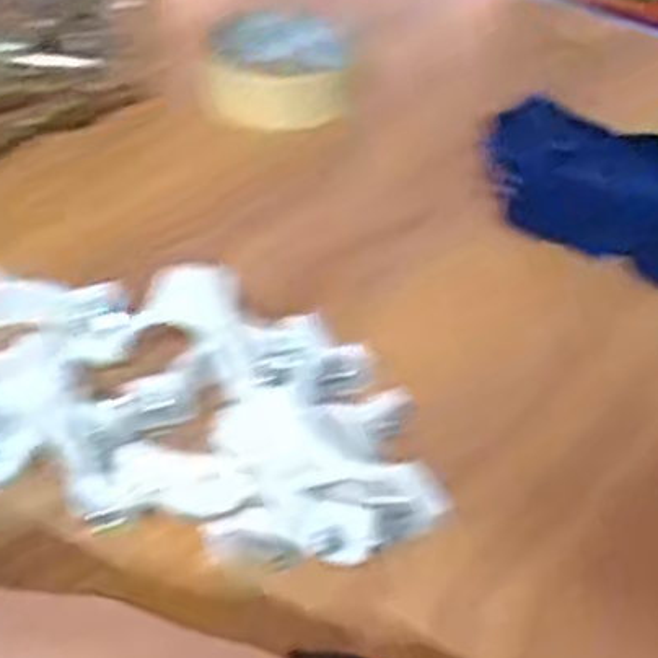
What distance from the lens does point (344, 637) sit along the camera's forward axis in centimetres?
35.8

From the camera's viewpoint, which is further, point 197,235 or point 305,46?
point 305,46

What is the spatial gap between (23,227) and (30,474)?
0.568 ft

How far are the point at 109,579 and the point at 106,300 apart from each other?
130mm

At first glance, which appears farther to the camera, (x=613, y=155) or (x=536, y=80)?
(x=536, y=80)

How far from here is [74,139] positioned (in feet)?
1.891

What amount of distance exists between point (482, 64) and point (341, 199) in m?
0.224

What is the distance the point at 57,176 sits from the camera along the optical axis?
1.835 feet

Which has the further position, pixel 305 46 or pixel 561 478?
pixel 305 46

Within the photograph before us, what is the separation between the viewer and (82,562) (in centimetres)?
37.4

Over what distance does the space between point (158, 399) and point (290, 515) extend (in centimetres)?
7.8

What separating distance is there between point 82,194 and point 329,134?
13.3cm

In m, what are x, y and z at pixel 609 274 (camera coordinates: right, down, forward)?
(0.125, -0.024, 0.503)

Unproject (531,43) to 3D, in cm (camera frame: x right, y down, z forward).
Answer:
(13.3, -18.8, 74.7)

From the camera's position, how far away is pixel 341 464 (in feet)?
1.257

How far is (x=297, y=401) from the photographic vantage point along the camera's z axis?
1.305 ft

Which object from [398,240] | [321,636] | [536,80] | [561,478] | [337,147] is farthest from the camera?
[536,80]

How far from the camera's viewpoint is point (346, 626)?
1.182 feet

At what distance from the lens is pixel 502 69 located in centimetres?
73.1

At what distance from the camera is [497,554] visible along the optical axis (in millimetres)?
379

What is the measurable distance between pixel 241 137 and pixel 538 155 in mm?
155

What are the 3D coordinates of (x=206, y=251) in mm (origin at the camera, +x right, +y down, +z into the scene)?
(-57, -36, 539)

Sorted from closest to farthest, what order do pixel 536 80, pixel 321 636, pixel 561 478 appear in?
pixel 321 636
pixel 561 478
pixel 536 80
